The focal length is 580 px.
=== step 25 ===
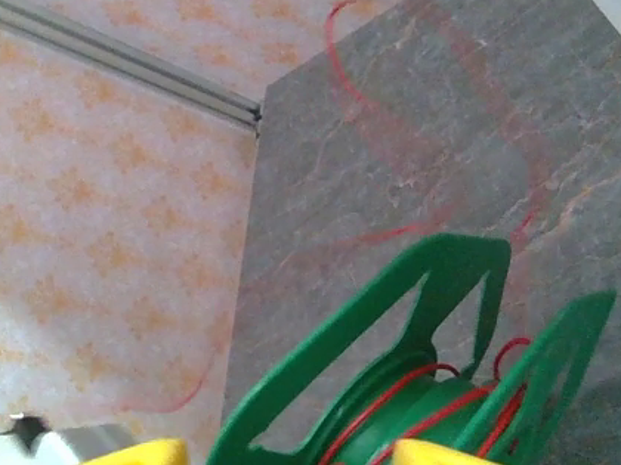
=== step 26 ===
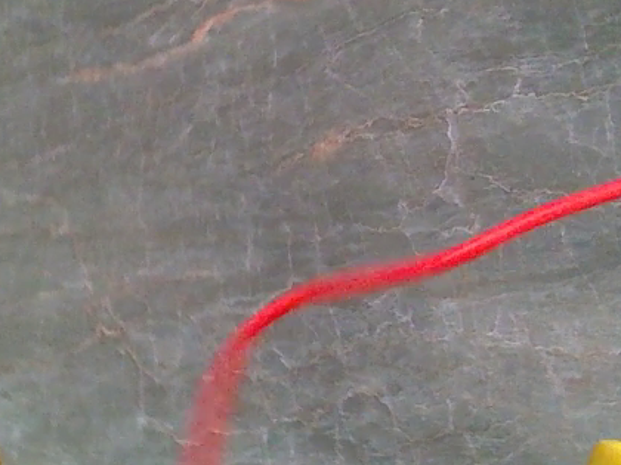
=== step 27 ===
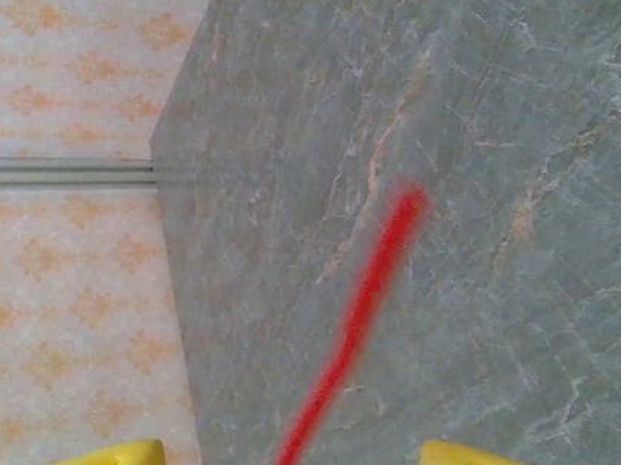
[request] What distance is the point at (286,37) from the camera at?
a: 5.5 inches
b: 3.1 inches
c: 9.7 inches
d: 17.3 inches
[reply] d
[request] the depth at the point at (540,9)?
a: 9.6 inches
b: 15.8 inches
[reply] a
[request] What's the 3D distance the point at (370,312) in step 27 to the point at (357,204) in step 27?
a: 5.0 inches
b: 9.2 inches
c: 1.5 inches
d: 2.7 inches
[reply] d
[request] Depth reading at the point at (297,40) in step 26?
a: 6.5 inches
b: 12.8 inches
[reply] b
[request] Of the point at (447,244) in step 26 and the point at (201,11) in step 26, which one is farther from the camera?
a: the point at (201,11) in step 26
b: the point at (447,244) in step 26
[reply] a
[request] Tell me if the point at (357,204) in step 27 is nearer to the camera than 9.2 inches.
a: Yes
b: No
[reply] b
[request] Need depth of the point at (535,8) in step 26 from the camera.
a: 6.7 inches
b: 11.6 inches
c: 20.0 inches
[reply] b
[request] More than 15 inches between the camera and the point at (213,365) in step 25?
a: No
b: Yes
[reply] b
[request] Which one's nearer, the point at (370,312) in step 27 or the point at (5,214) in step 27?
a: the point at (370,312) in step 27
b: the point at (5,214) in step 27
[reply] a
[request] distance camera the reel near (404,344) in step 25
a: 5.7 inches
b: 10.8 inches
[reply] b
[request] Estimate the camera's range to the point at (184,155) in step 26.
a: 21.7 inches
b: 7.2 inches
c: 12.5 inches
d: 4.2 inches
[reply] c
